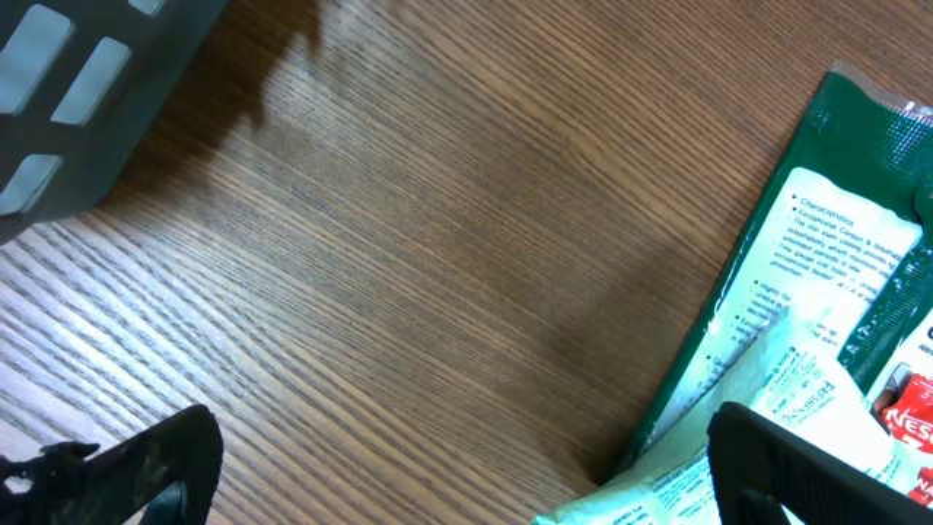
The green packet located at (831, 234) sits on which side of the fingers, left or right?
=> right
Robot, how far up or down in your own frame do you need to shift to line up with the green packet located at (831, 234)?
=> up 0.5 centimeters
The green packet located at (831, 234): still ahead of the fingertips after they advance 4 centimeters in the direction they face?
=> yep
